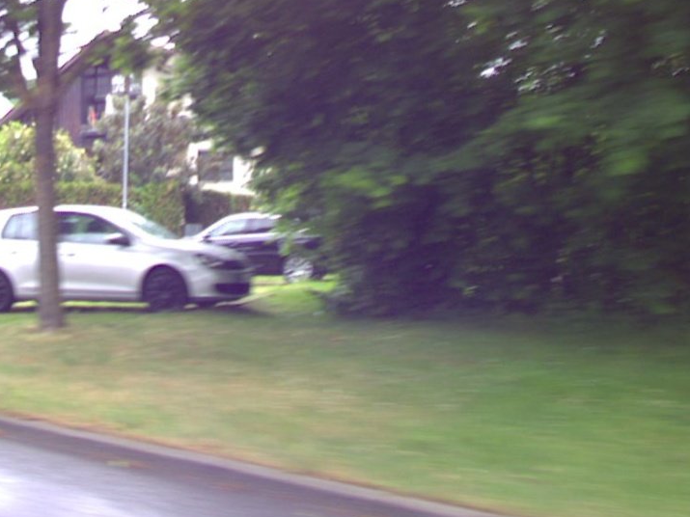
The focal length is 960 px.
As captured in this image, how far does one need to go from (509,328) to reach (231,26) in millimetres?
4974

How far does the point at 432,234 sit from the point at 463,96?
1.58 metres

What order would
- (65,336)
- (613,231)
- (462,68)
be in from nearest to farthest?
(65,336) → (462,68) → (613,231)

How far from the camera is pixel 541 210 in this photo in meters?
10.9

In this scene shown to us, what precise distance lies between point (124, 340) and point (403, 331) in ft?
10.1

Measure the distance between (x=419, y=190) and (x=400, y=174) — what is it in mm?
723

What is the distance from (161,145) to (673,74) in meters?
28.3

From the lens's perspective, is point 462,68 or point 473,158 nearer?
point 473,158

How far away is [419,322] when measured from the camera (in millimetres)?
11872

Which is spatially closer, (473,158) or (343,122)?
(473,158)

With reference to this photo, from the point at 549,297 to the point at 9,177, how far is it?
30.3m

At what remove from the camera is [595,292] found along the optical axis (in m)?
12.1

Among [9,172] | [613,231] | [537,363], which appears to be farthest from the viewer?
[9,172]

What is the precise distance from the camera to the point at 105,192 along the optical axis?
3622 cm

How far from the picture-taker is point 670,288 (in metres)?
11.2

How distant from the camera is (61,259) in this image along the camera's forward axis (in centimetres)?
1019

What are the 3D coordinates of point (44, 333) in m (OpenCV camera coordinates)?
(-3.13, 0.79, 9.80)

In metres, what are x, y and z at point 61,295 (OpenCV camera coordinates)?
(-3.78, 0.51, 12.52)

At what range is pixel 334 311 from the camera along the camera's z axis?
493 inches

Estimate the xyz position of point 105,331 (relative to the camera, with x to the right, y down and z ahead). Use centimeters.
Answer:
(-260, 78, 1028)

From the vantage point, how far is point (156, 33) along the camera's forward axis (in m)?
11.3

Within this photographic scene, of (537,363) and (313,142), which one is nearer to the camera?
(537,363)

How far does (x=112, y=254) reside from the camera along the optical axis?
1233 centimetres
